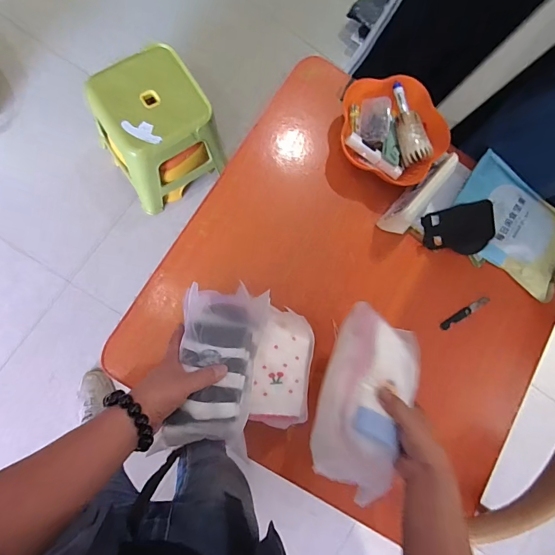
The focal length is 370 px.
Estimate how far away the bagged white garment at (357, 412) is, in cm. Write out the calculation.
Edge pixels: (404, 329), (357, 504)
Physical size ~ 23.8 cm
Apparent size = sqrt((404 - 357)**2 + (504 - 329)**2) = 181 px
Distance = focal length * physical size / apparent size = 370 * 23.8 / 181 = 48.7 cm
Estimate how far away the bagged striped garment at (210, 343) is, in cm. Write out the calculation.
Edge pixels: (195, 282), (170, 448)
Physical size ~ 20.7 cm
Apparent size = sqrt((195 - 170)**2 + (448 - 282)**2) = 168 px
Distance = focal length * physical size / apparent size = 370 * 20.7 / 168 = 45.6 cm
